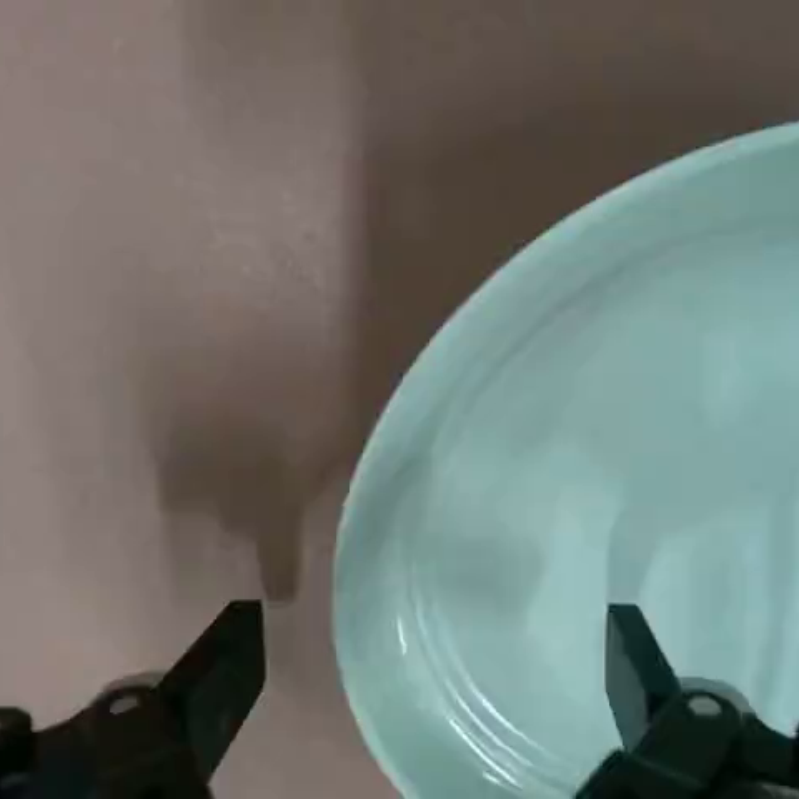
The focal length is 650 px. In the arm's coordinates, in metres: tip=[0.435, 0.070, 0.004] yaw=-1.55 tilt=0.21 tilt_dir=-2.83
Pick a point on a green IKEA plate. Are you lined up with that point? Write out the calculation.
Green IKEA plate: pixel (714, 408)
Going straight down, the gripper lands at: (438, 618)
Error right in the image ~ 0.063 m
Error up in the image ~ 0.051 m
Image right, in the arm's axes = (cos(yaw), sin(yaw)) = (cos(-1.55), sin(-1.55)) = (0.021, -1.000)
Image up, in the arm's axes = (-sin(yaw), cos(yaw)) = (1.000, 0.021)
Move = error right * image right + error up * image up = 0.063 * (0.021, -1.000) + 0.051 * (1.000, 0.021) = (0.052, -0.062) m
Target = tip + move = (0.435, 0.070) + (0.052, -0.062) = (0.487, 0.008) m
Distance to move = sqrt(0.052**2 + (-0.062)**2) = 0.081 m
Lined up (within 0.02 m)? 0.081 >= 0.02, so no
